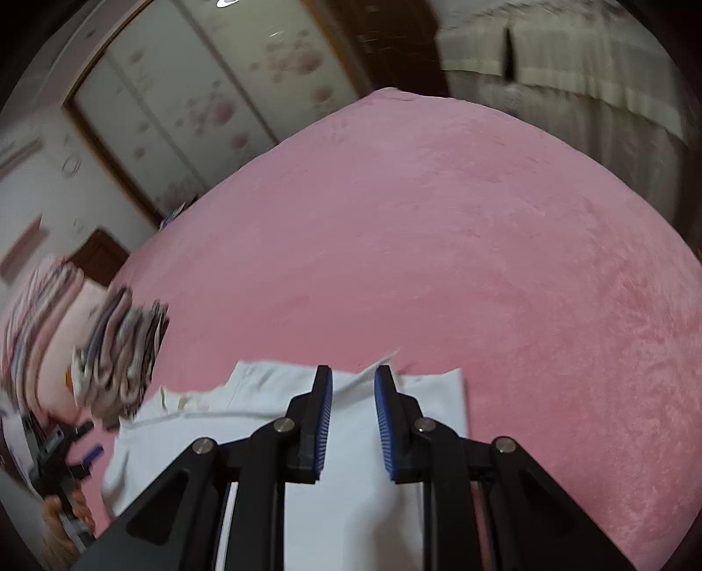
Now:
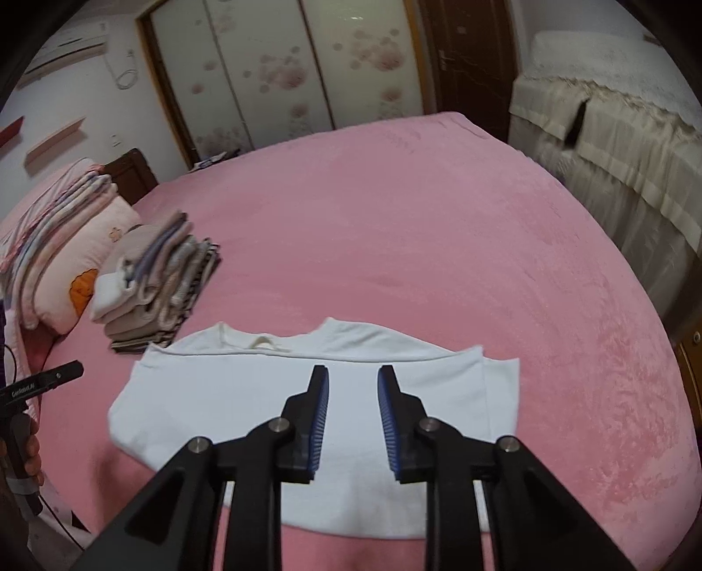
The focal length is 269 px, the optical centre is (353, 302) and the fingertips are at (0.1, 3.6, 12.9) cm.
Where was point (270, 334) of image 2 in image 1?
[195, 391]
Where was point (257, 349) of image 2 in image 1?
[185, 410]
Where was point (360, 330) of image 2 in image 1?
[259, 371]
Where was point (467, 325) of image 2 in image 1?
[383, 332]
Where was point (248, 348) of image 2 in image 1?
[178, 410]
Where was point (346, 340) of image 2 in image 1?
[250, 386]
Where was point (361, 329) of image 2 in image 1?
[259, 370]
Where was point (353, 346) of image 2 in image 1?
[256, 391]
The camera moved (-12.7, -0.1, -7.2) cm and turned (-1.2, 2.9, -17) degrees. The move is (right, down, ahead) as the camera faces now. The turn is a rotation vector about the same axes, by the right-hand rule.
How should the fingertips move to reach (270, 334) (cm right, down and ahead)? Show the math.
Same point in image 1: (195, 391)
Lens distortion: too large to triangulate
Estimated depth ~ 34.7 cm
Right of the camera ~ -11.1 cm
Down from the camera ~ 4.3 cm
Offset = (right, down, depth) - fingertips = (-11.1, 4.3, 34.7) - (0.1, 3.6, 12.9) = (-11.2, 0.7, 21.8) cm
Between the fingers? no
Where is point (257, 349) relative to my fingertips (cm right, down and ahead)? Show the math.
Same point in image 1: (185, 410)
Lens distortion: too large to triangulate
Estimated depth ~ 33.1 cm
Right of the camera ~ -12.5 cm
Down from the camera ~ 6.2 cm
Offset = (right, down, depth) - fingertips = (-12.5, 6.2, 33.1) - (0.1, 3.6, 12.9) = (-12.6, 2.6, 20.2) cm
Between the fingers? no
